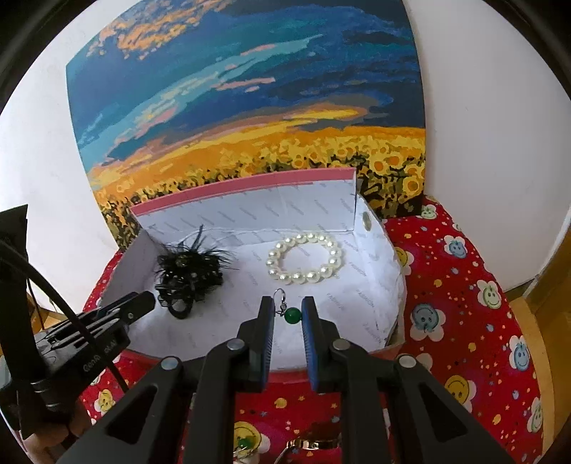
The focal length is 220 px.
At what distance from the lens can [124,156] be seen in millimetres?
220

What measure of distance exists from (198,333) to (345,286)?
0.476 ft

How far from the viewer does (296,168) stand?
23.4 centimetres

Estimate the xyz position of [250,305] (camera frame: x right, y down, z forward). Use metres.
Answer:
(-0.034, 0.054, 0.199)

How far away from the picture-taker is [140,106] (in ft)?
0.601

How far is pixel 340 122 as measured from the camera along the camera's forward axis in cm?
20.1

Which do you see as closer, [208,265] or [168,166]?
[208,265]

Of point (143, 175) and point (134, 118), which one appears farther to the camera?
point (143, 175)

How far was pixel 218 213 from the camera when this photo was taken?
0.236 m

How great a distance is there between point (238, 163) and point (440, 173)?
0.964ft

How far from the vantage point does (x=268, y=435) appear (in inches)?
4.40

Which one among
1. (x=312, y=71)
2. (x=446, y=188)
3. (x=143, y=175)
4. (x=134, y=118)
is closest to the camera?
(x=312, y=71)

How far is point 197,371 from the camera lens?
65mm

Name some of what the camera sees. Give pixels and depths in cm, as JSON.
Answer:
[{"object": "pink-rimmed white cardboard box", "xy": [249, 186], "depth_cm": 20.8}, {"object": "green-bead hook earring", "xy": [292, 314], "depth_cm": 11.6}]

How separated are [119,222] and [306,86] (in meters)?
0.335

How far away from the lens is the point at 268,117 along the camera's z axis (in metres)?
0.201

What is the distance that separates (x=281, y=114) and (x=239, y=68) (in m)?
0.071

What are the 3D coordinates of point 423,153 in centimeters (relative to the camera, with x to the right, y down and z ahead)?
(16.5, -11.4, 20.9)
